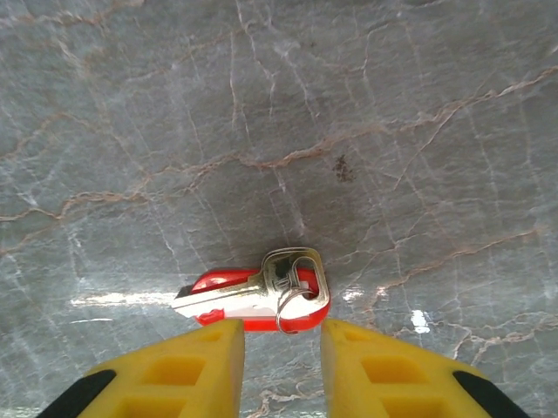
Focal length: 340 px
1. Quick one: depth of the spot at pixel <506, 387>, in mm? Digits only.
128
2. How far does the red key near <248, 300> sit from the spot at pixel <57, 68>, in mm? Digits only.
95
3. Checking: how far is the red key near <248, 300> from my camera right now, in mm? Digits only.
118
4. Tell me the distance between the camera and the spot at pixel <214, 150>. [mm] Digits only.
108
